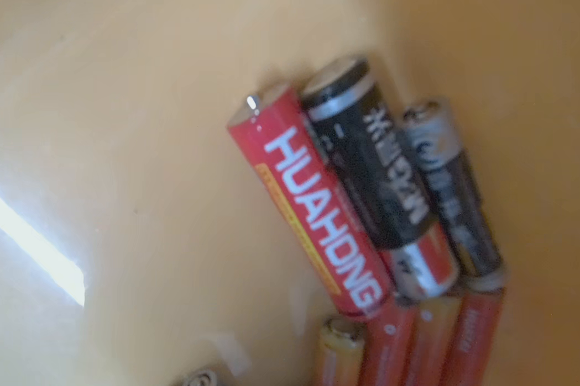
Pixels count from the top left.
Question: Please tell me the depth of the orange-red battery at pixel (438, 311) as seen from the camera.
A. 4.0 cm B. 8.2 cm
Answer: B

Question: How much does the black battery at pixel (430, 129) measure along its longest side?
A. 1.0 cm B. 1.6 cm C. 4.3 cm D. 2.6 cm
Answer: C

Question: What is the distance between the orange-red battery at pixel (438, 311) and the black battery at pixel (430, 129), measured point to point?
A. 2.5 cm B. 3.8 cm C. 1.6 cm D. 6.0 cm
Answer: B

